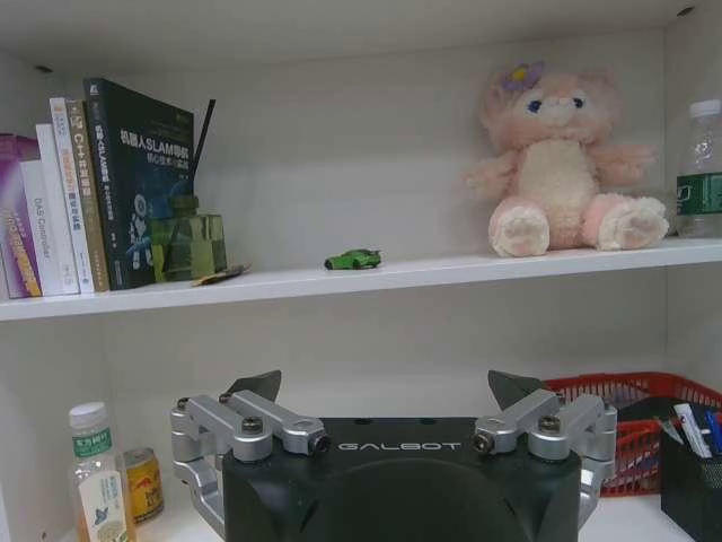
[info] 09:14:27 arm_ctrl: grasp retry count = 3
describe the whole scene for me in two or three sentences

a gripper marked galbot is facing a white shelf unit. the upper shelf has a row of books, a green glass-like bottle, a small green toy car, a pink stuffed animal and a clear bottle with a green label. below it there's a capped bottle and a yellow can on the left, and a red basket with a black pen holder on the right.

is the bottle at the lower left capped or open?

capped

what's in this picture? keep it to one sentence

a black and silver robot gripper in front of white shelves that hold books, a pink plush toy, a little green car, bottles and a red basket.

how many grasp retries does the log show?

3 retries

Distance from camera to the point at (x=295, y=323) minus distance to the point at (x=401, y=271): what is it, in centimeters? Round it. Return JSON.

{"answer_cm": 25}

